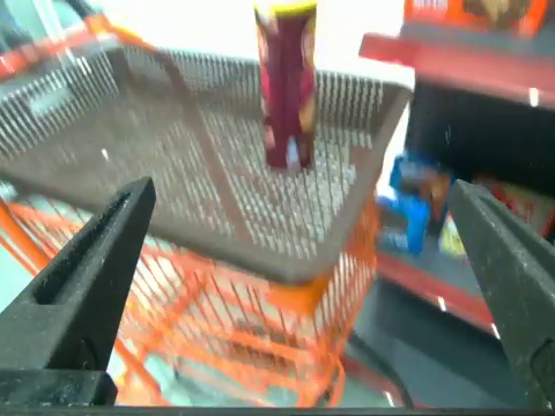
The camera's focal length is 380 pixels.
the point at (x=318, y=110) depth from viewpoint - 56.6 cm
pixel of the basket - (x=110, y=138)
